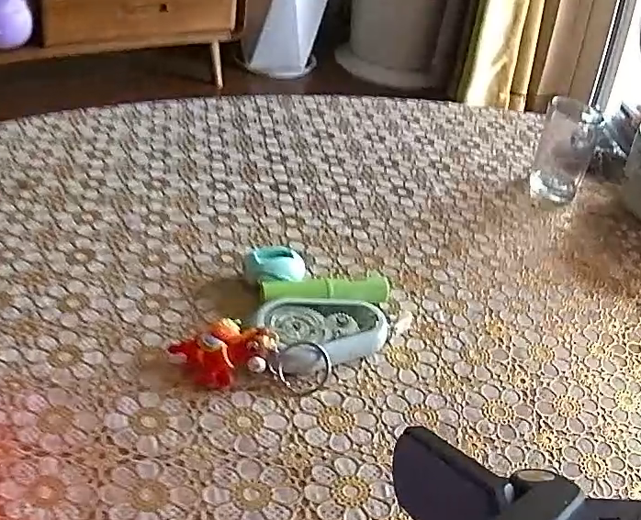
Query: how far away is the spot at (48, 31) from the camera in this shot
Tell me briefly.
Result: About 1.48 meters.
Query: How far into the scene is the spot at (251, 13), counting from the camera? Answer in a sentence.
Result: It's about 1.75 meters away.
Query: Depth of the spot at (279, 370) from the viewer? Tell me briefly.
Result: Somewhere near 0.37 meters.
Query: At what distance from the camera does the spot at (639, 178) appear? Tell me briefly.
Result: Around 0.57 meters.
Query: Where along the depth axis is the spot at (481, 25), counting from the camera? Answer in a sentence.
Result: The spot at (481, 25) sits about 1.68 meters away.
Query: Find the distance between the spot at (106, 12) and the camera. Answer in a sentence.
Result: That's 1.52 meters.
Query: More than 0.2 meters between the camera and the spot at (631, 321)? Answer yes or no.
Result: Yes
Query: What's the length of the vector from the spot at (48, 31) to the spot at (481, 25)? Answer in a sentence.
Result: I'd say 1.08 meters.
